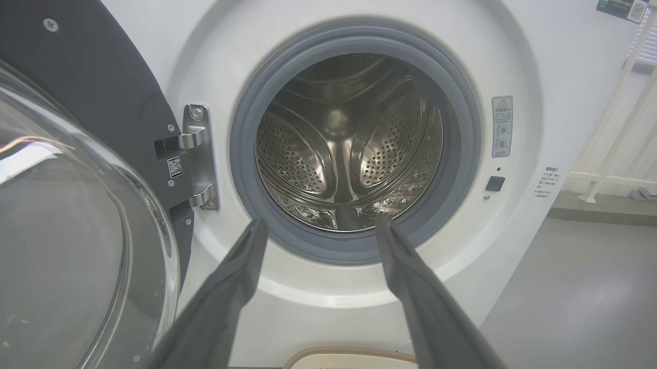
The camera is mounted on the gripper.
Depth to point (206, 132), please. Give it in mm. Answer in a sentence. Relative to the camera, point (206, 132) sits at a depth of 304 millimetres.
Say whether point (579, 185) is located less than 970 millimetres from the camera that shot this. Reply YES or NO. NO.
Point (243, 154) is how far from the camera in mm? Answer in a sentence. Point (243, 154) is at a depth of 321 millimetres.
